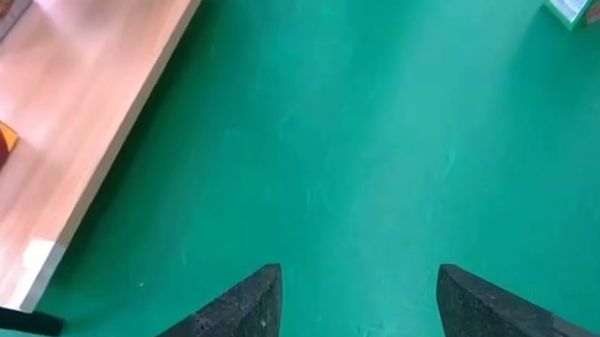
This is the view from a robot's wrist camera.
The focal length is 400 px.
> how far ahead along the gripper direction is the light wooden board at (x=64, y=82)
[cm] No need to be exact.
21 cm
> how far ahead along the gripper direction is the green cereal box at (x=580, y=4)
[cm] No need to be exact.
30 cm
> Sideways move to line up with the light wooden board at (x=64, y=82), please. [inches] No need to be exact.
8 in left
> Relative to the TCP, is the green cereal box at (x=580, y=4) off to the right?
yes
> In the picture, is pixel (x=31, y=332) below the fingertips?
yes
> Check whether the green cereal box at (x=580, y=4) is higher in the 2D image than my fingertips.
yes
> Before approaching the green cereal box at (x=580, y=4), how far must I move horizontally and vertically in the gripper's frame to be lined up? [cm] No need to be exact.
22 cm right, 11 cm up
